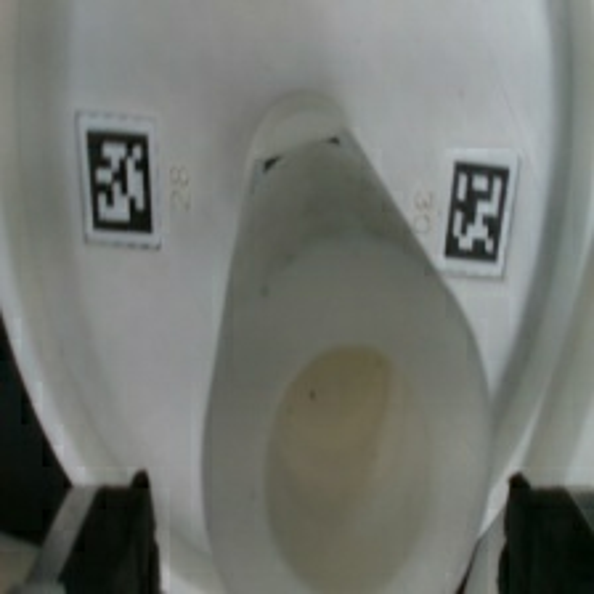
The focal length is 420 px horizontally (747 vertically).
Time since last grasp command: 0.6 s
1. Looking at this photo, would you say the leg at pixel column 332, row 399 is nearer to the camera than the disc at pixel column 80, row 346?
yes
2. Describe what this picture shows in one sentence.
A close-up, slightly blurry view of a pale, tapered piece with a hollow end, in front of a round white surface with two black-and-white square markers, with dark gripper fingers at the bottom corners.
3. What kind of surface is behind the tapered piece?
A round white surface with a rim
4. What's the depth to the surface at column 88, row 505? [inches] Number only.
2.9
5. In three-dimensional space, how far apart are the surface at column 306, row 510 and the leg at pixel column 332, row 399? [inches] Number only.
0.6
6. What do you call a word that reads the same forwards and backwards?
A word that reads the same in both directions is called a palindrome.
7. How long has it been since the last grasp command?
It has been 0.6 seconds since the last grasp command.
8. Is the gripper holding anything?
It doesn't appear to be, as the dark fingers are apart on either side of the pale tapered piece.
